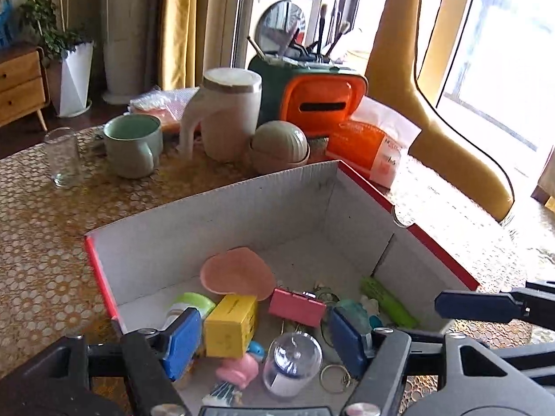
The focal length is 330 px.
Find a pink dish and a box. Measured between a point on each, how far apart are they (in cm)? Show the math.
Pink dish: pixel (238, 271), depth ≈ 33.7 cm
Box: pixel (317, 222), depth ≈ 40.9 cm
Offset across the image ≈ 10.5 cm
Depth offset = 40.9 − 33.7 = 7.2 cm
Total distance = √(offset across the image² + depth offset²) = √(10.5² + 7.2²) = 12.7 cm
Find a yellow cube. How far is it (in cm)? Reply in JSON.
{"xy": [228, 328], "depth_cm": 24.3}
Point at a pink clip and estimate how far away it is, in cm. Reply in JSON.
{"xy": [295, 307], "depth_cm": 29.4}
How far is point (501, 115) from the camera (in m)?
2.10
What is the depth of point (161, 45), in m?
1.40
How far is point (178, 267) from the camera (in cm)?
32.4
